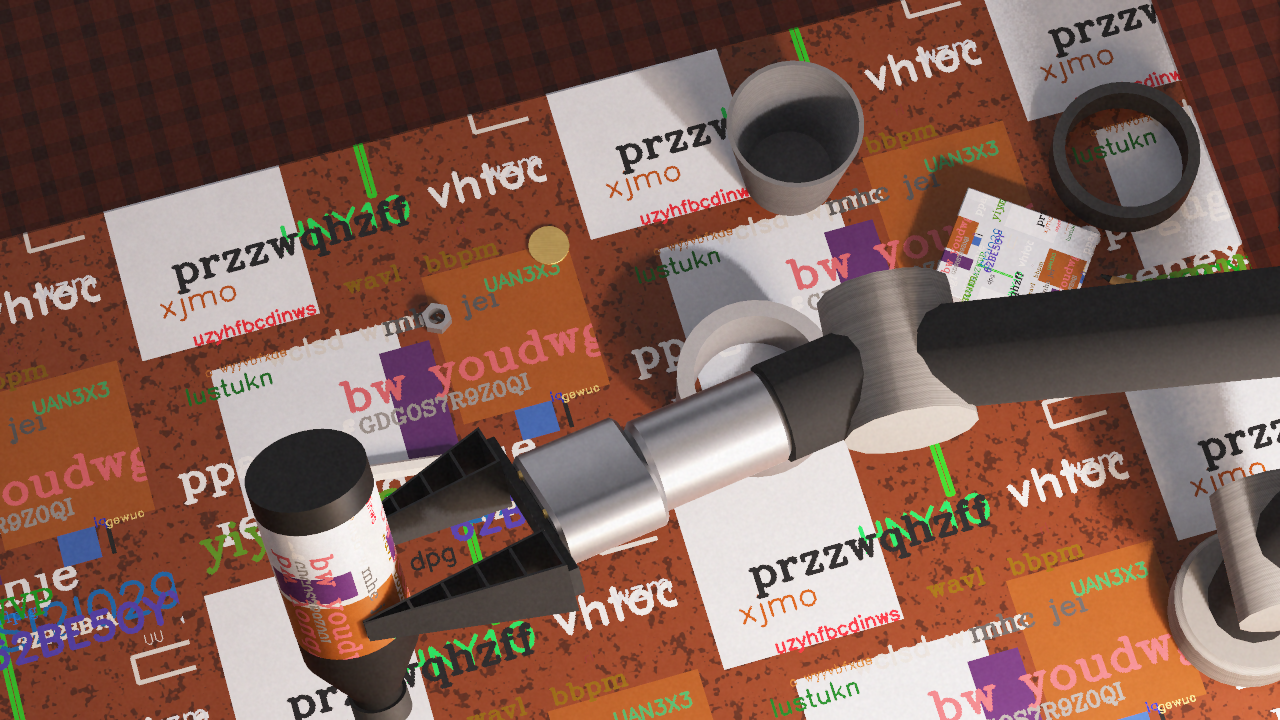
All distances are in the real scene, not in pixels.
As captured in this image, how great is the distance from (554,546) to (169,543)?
470 mm

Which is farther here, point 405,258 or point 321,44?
point 321,44

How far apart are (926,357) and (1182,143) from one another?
1.619 feet

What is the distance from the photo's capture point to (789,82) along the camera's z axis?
2131 mm

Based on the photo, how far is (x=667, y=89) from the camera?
86.33 inches

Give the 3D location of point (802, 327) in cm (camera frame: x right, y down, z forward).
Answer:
(9.7, -1.9, 208.9)

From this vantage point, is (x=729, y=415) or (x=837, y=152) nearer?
(x=729, y=415)

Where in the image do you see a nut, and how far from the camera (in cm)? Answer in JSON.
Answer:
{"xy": [433, 310], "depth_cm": 213.7}

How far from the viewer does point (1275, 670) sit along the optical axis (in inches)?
80.22

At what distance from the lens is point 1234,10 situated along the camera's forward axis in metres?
2.977

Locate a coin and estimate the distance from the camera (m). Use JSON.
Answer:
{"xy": [548, 245], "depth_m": 2.155}

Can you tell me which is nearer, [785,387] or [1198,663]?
[785,387]

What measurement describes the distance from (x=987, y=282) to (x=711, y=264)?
0.170 m

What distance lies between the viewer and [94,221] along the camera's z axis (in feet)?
7.089

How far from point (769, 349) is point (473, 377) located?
181 mm

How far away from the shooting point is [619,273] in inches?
84.71

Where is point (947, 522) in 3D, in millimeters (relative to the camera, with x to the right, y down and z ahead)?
(184, 97, 2100)

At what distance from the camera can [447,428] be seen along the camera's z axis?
6.947 feet

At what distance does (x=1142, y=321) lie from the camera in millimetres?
1684
